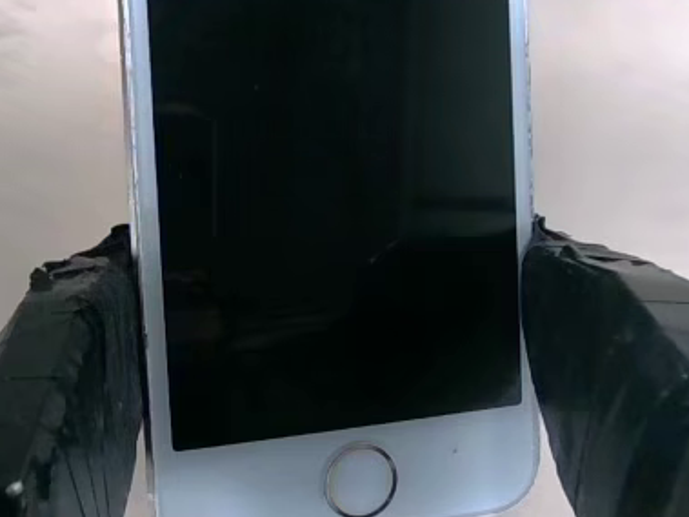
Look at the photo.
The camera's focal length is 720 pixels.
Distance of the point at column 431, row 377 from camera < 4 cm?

No

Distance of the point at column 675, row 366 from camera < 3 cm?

No

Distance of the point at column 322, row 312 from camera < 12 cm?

Yes

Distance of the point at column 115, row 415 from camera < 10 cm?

Yes

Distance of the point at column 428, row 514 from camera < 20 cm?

Yes

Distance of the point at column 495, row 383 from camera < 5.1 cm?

No

